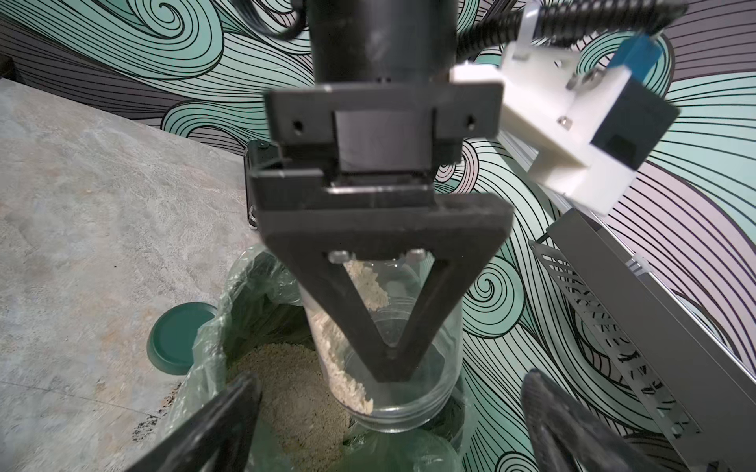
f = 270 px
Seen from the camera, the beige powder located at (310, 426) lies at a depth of 32 cm.
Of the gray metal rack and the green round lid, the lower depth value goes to the gray metal rack.
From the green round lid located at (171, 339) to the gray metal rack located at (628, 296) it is 49 cm.
